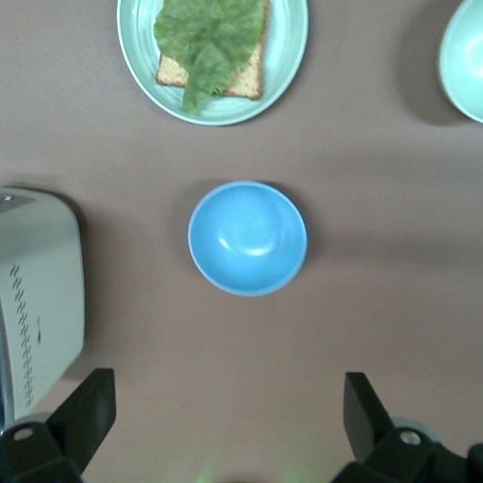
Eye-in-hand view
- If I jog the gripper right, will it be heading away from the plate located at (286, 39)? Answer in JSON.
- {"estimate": false}
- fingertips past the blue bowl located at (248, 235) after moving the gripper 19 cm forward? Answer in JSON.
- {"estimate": false}
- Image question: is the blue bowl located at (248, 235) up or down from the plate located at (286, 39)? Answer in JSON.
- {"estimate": "down"}
